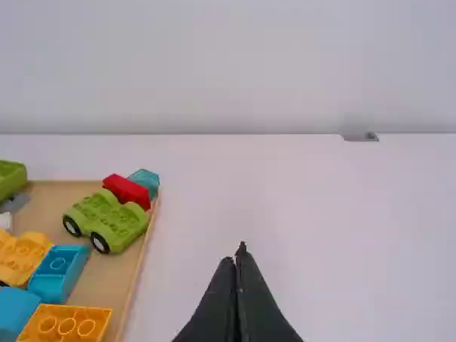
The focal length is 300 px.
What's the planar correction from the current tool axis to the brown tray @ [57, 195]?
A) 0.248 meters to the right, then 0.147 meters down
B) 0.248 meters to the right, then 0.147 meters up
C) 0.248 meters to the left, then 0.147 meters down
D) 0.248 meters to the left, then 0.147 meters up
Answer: C
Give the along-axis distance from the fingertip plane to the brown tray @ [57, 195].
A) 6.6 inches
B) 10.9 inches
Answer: B
